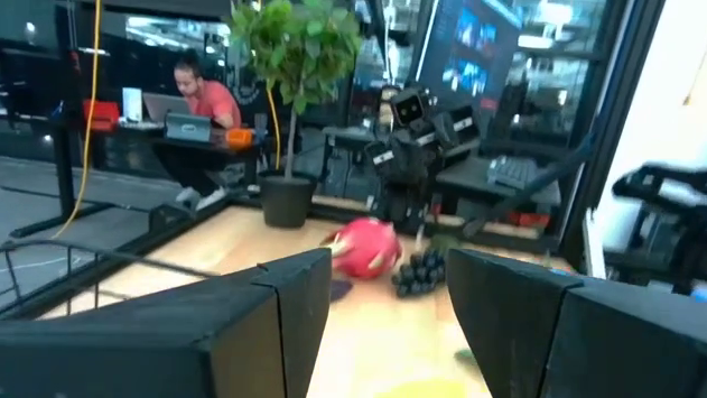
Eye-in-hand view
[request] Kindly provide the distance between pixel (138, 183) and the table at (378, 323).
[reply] 355 centimetres
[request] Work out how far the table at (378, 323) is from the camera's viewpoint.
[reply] 50 centimetres
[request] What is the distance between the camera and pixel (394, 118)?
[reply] 62 centimetres
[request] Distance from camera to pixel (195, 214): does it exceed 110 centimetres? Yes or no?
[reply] no
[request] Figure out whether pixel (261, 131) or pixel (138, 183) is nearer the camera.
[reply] pixel (261, 131)
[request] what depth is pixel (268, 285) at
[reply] 6 centimetres
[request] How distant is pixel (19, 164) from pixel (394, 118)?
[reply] 451 centimetres
